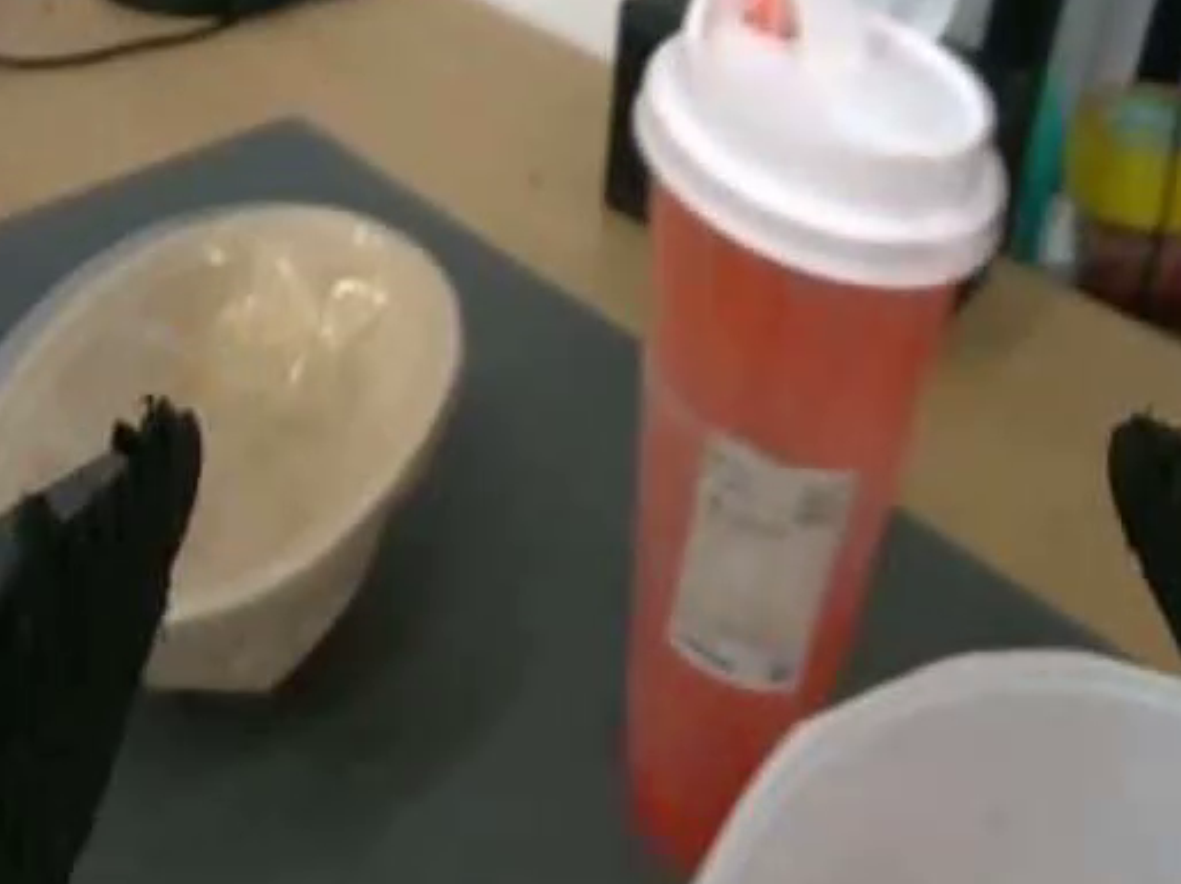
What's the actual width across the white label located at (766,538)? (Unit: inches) 1.5 in
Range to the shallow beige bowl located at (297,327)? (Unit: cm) 48.4 cm
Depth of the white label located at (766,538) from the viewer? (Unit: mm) 284 mm
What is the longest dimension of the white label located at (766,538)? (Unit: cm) 5.5 cm
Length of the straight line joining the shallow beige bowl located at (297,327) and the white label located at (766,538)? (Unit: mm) 267 mm
